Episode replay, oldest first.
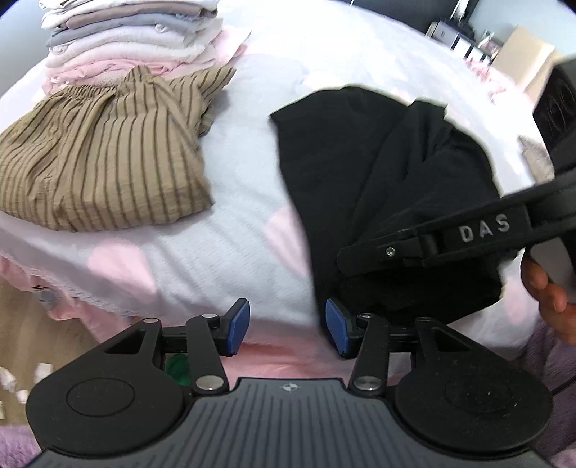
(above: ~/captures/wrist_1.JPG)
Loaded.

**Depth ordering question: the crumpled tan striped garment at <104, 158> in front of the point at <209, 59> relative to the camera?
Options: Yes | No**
Yes

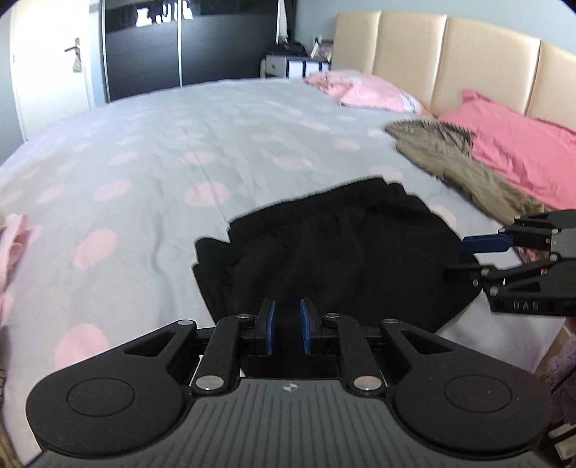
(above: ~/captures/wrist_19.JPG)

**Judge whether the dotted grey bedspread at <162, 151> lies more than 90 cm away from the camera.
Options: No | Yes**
No

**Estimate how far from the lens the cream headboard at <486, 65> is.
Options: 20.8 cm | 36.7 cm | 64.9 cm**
64.9 cm

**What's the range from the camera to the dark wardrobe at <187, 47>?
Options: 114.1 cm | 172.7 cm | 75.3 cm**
172.7 cm

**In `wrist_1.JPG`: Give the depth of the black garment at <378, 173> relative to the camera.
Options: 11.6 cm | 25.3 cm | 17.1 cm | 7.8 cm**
25.3 cm

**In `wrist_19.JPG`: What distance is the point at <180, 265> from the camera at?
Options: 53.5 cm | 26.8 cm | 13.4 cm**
26.8 cm

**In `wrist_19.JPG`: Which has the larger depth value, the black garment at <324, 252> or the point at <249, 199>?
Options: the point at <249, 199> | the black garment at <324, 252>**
the point at <249, 199>

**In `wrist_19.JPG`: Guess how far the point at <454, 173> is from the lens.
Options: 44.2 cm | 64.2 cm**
44.2 cm

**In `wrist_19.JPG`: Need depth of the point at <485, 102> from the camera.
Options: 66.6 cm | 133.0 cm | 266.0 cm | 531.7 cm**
66.6 cm

